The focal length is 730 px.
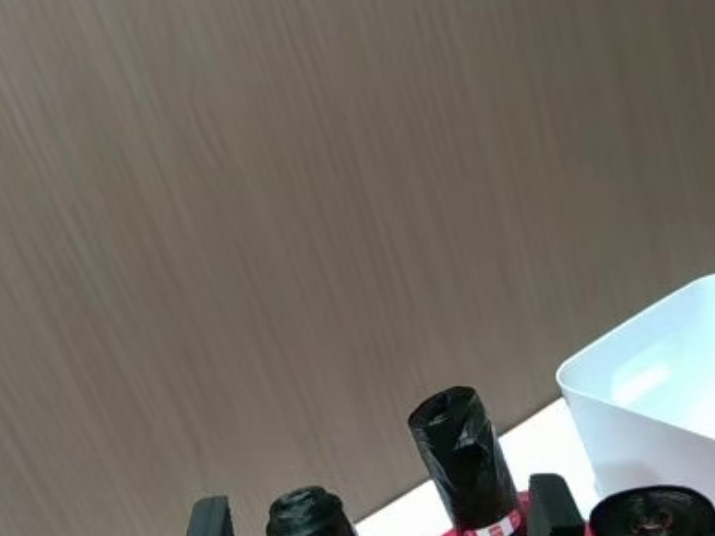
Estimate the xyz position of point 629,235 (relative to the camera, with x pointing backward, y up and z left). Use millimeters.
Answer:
(-705, 31, -262)

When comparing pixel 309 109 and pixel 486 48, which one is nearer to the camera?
pixel 309 109

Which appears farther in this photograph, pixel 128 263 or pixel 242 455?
pixel 242 455

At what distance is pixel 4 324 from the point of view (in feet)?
1.553

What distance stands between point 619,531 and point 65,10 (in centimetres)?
43.9

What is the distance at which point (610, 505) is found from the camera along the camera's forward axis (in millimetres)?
282

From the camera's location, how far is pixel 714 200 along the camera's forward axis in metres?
0.747

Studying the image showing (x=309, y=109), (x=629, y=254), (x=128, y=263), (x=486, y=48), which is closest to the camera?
(x=128, y=263)

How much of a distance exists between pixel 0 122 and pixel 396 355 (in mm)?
342

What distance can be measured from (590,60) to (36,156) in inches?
18.57

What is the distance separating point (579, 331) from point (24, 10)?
1.749ft

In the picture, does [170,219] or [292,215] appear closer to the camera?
[170,219]

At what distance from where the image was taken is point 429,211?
605 mm

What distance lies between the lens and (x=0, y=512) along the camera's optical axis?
19.02 inches

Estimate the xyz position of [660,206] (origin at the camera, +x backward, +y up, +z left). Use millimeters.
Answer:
(-717, 61, -298)

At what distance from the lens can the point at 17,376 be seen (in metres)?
0.480

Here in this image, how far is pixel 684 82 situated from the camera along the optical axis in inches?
27.79

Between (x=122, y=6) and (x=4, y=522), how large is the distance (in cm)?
35.6

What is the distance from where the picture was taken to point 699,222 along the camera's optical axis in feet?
2.436

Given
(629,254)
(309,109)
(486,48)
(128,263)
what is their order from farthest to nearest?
(629,254), (486,48), (309,109), (128,263)

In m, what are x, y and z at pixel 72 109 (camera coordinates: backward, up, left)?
(-0.478, 0.104, 0.188)

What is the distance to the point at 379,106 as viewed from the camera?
57.4 cm

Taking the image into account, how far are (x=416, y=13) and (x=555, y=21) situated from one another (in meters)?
0.138
